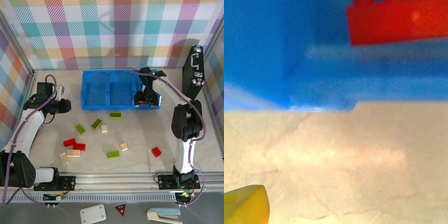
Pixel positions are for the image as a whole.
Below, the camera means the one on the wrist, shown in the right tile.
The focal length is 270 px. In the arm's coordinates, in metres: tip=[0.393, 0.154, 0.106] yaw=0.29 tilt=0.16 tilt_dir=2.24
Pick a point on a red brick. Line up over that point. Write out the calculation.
Red brick: at (418, 12)
Spot straight below the gripper: (371, 108)
Offset right in the image ≈ 0.022 m
Offset up in the image ≈ 0.060 m
Image right, in the arm's axes = (cos(yaw), sin(yaw)) = (cos(0.29), sin(0.29)) = (0.958, 0.286)
Image up, in the arm's axes = (-sin(yaw), cos(yaw)) = (-0.286, 0.958)
Move = offset right × image right + offset up × image up = 0.022 × (0.958, 0.286) + 0.060 × (-0.286, 0.958) = (0.004, 0.064) m
New position = tip + move = (0.393, 0.154) + (0.004, 0.064) = (0.397, 0.218) m
Length of the move = √(0.004² + 0.064²) = 0.064 m
Lined up to begin with (within 0.02 m)? 0.064 ≥ 0.02, so no
